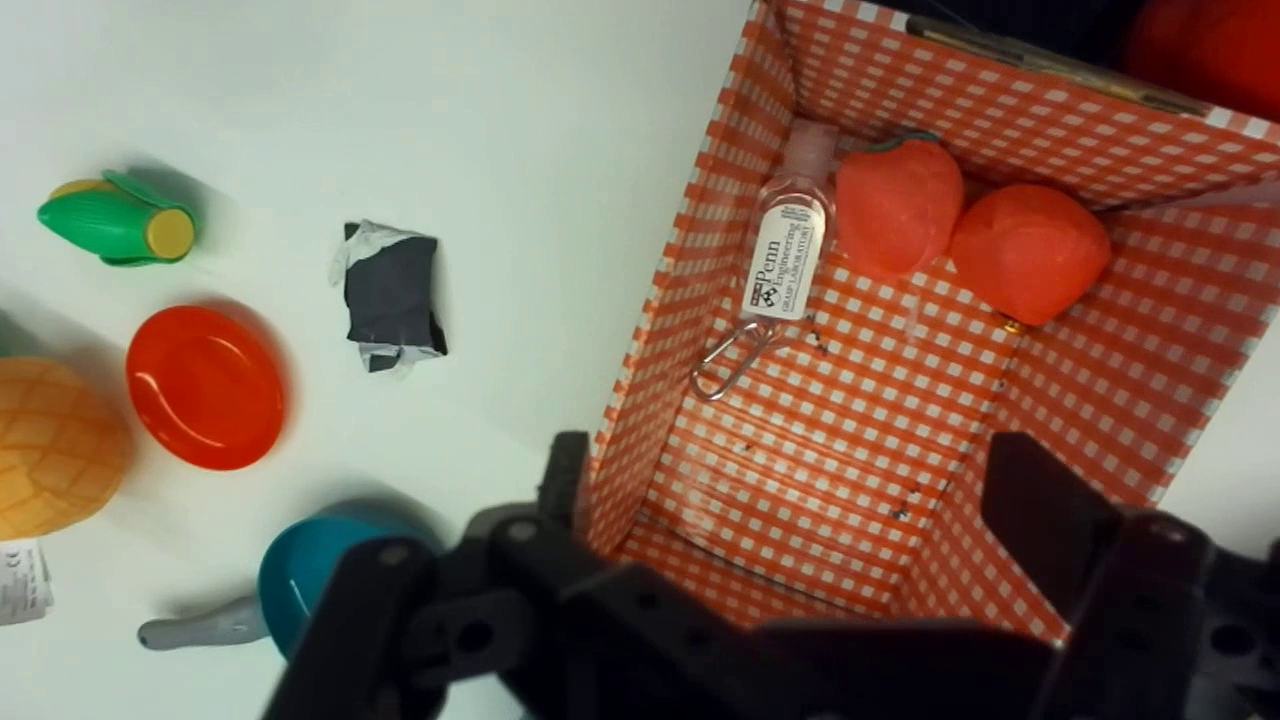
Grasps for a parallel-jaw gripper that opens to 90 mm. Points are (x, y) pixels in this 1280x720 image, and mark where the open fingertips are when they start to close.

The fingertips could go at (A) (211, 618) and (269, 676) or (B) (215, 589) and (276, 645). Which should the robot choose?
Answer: B

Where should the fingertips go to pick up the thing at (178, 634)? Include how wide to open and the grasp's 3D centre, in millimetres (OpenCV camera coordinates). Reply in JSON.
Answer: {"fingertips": [[256, 559], [315, 638]], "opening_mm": 58, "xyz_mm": [-212, 140, 434]}

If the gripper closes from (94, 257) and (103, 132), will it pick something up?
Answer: Yes

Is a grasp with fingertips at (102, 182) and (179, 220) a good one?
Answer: No

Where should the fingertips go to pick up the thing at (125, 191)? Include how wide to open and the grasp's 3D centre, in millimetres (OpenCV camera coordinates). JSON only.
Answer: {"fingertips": [[130, 279], [146, 162]], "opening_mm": 65, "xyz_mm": [-266, -74, 386]}

